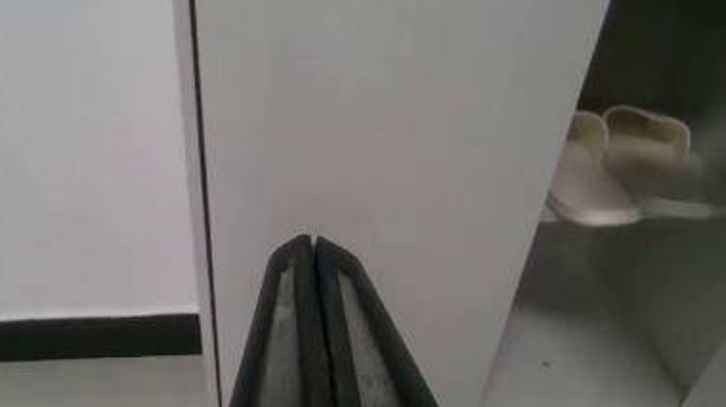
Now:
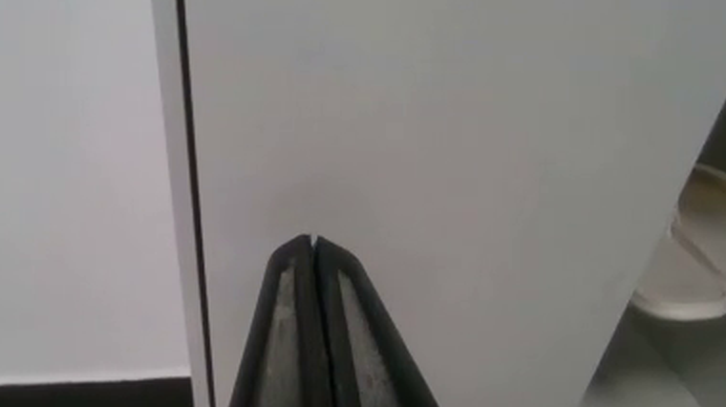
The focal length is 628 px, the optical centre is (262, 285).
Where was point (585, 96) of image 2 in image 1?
[495, 18]
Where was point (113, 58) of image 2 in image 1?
[132, 18]
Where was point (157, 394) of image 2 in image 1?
[169, 329]
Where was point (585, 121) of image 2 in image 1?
[497, 38]
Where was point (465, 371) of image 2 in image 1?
[419, 255]
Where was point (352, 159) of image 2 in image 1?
[323, 65]
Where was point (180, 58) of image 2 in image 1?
out of view
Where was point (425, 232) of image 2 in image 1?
[380, 128]
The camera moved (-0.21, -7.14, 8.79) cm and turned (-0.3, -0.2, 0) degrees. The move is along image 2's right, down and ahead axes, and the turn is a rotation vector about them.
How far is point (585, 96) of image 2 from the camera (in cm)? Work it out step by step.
Match in image 1: (495, 18)
Lens distortion: small
Corrected for the turn = (495, 18) rotated by (0.3, 0.2, 0) degrees = (498, 14)
Parallax in x = 498 − 585 = -87 px
Pixels from centre = 498 − 262 = 236 px
Depth = (focal length × move right − pixels from centre × move ahead) / parallax = (628 × (-0.21) − 236 × 8.79) / (-87) = (-131.88 − 2074.44) / (-87) = -2206.32 / (-87) = 25.4 cm
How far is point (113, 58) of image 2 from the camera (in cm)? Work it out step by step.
Match in image 1: (132, 18)
Lens distortion: small
Corrected for the turn = (132, 18) rotated by (0.3, 0.2, 0) degrees = (134, 14)
Parallax in y = 14 − 58 = -44 px
Pixels from centre = 14 − 285 = -271 px
Depth = (focal length × move down − pixels from centre × move ahead) / parallax = (628 × (-7.14) − (-271) × 8.79) / (-44) = (-4483.92 − (-2382.09)) / (-44) = -2101.83 / (-44) = 47.8 cm
